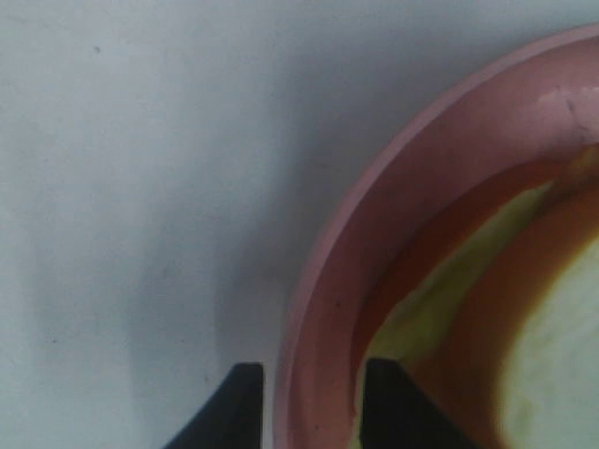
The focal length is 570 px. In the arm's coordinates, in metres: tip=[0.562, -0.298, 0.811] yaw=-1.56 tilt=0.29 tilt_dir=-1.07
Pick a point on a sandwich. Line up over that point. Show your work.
Sandwich: pixel (590, 347)
Spot straight below the gripper: (285, 356)
Gap right in the image: about 0.070 m
Gap up in the image: about 0.005 m
Image right, in the arm's axes = (cos(yaw), sin(yaw)) = (cos(-1.56), sin(-1.56)) = (0.011, -1.000)
Image up, in the arm's axes = (-sin(yaw), cos(yaw)) = (1.000, 0.011)
Move = gap right * image right + gap up * image up = 0.070 * (0.011, -1.000) + 0.005 * (1.000, 0.011) = (0.006, -0.070) m
Target = tip + move = (0.562, -0.298) + (0.006, -0.070) = (0.568, -0.368) m
Distance to move = sqrt(0.006^2 + (-0.070)^2) = 0.070 m
Lined up to begin with (within 0.02 m)? 0.070 >= 0.02, so no
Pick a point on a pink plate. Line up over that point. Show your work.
Pink plate: pixel (325, 347)
Spot straight below the gripper: (285, 356)
Gap right in the image: about 0.015 m
Gap up in the image: about -0.004 m
Image right, in the arm's axes = (cos(yaw), sin(yaw)) = (cos(-1.56), sin(-1.56)) = (0.011, -1.000)
Image up, in the arm's axes = (-sin(yaw), cos(yaw)) = (1.000, 0.011)
Move = gap right * image right + gap up * image up = 0.015 * (0.011, -1.000) + (-0.004) * (1.000, 0.011) = (-0.004, -0.015) m
Target = tip + move = (0.562, -0.298) + (-0.004, -0.015) = (0.558, -0.313) m
Distance to move = sqrt((-0.004)^2 + (-0.015)^2) = 0.016 m
Lined up to begin with (within 0.02 m)? 0.016 < 0.02, so yes
